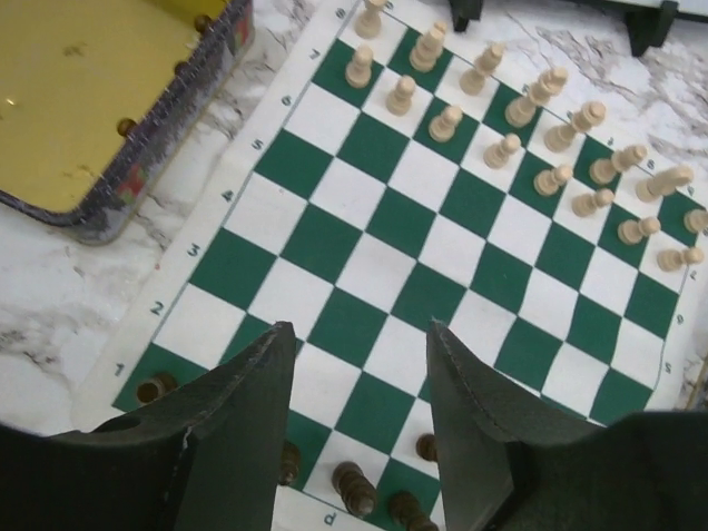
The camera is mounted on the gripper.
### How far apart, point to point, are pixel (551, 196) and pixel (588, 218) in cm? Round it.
Around 3 cm, point to point.

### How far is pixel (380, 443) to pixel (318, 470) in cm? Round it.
About 4 cm.

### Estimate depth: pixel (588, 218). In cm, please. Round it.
Its depth is about 33 cm.

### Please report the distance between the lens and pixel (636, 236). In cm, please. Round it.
Depth: 32 cm.

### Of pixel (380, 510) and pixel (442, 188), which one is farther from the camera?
Pixel (442, 188) lies farther out.

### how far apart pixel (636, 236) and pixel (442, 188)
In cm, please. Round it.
I get 14 cm.

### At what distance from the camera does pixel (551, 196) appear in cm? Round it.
Approximately 32 cm.

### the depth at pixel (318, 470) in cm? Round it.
Depth: 27 cm.

